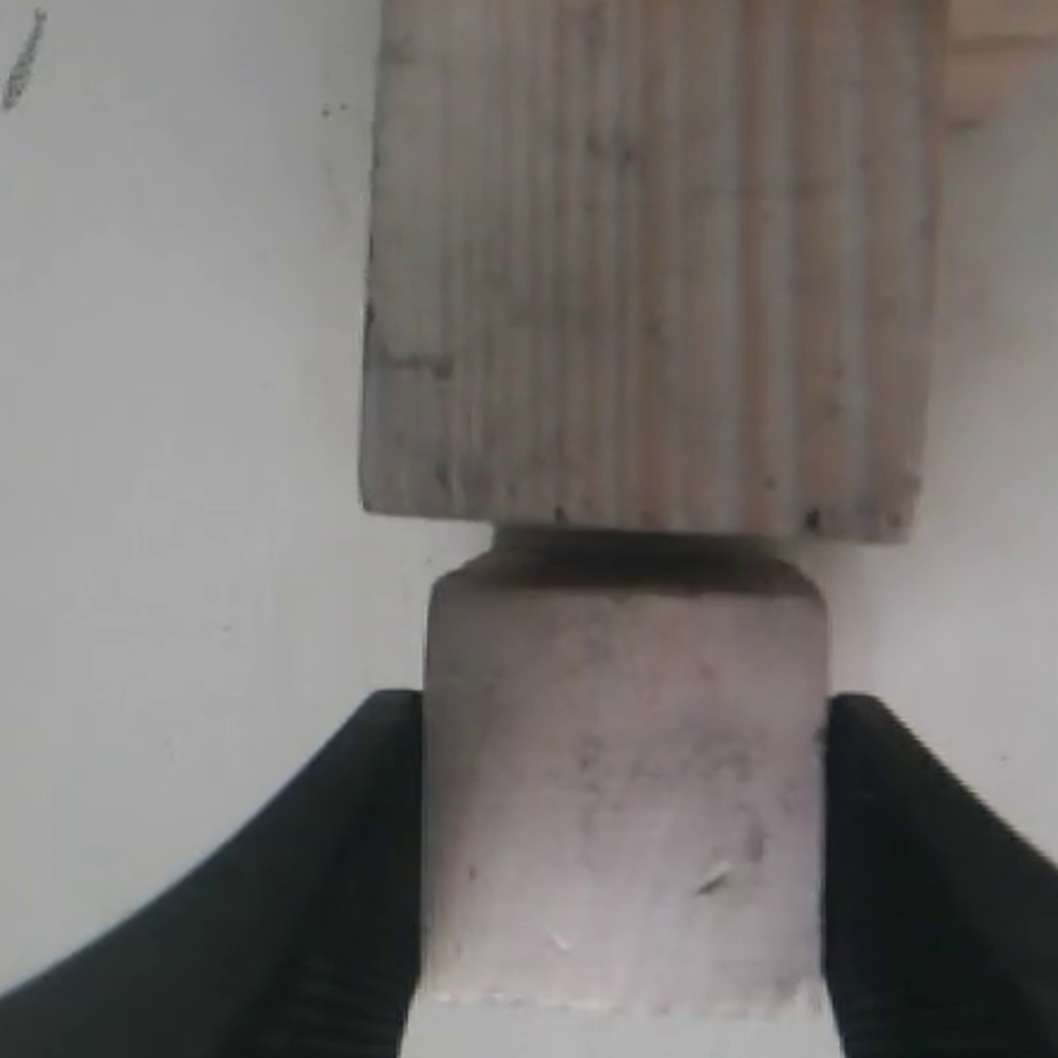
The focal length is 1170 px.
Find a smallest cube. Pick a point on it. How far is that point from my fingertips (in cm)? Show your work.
Where the fingertips would meet: pixel (613, 765), depth ~ 12.0 cm
Smallest cube: pixel (627, 812), depth ~ 9.9 cm
Ahead = object depth - fingertip depth = 9.9 - 12.0 = -2.1 cm
Right of the fingertips ~ 0.1 cm
Down from the fingertips ~ -0.2 cm
Straight-line distance = sqrt(ahead**2 + right**2 + down**2) = sqrt((-2.1)**2 + 0.1**2 + (-0.2)**2) = 2.1 cm
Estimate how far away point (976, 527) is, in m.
0.15
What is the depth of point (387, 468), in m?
0.10
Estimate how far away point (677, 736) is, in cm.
10.1
